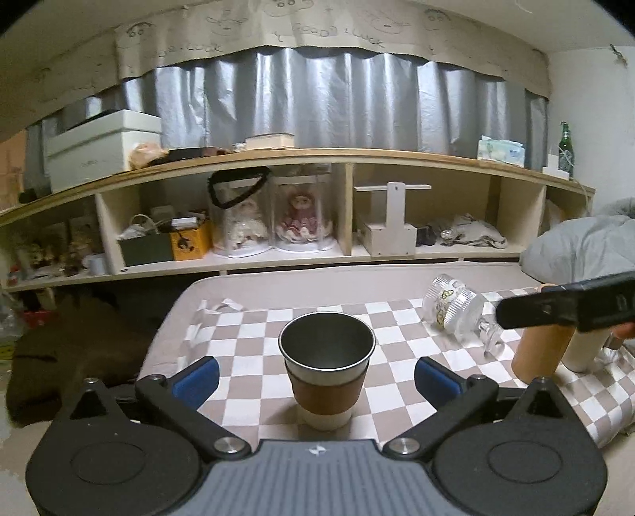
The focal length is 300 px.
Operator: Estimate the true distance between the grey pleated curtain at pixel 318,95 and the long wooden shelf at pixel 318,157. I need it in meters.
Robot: 0.400 metres
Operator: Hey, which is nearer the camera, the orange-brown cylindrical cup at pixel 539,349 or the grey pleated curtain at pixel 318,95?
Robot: The orange-brown cylindrical cup
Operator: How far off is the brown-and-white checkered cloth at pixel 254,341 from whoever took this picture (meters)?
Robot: 0.408 metres
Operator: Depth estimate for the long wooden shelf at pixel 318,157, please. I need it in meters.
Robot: 0.665 metres
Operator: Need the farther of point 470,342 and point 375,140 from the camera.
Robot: Point 375,140
